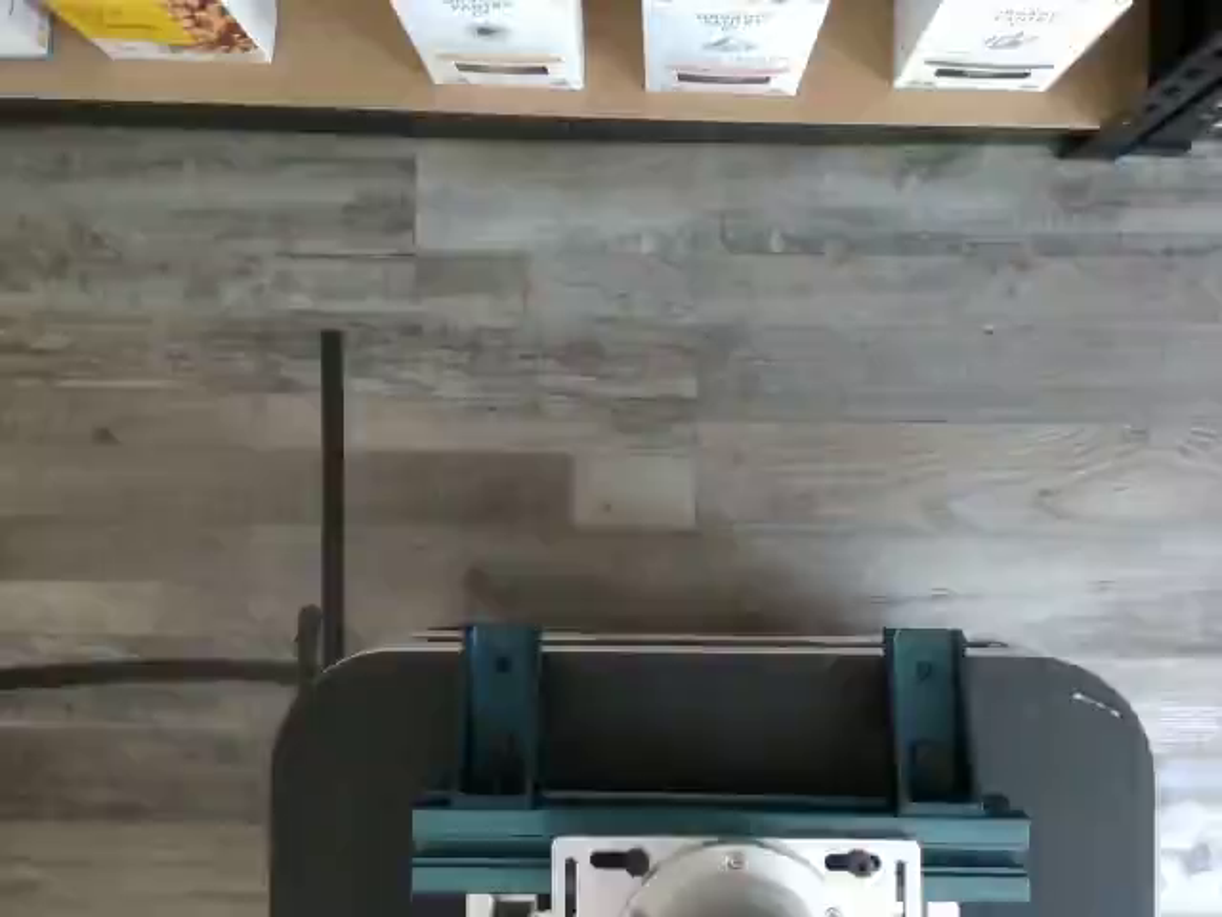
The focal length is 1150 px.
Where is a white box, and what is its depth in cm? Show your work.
Location: (485, 42)
Endpoints: (415, 44), (583, 44)
Span in the image = 583 - 415 = 168 px
Real span ~ 12.3 cm
Distance = focal length * real span / span in the image = 1150 * 12.3 / 168 = 84.2 cm
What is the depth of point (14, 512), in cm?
100.8
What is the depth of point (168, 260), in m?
1.01
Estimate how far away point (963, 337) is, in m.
0.99
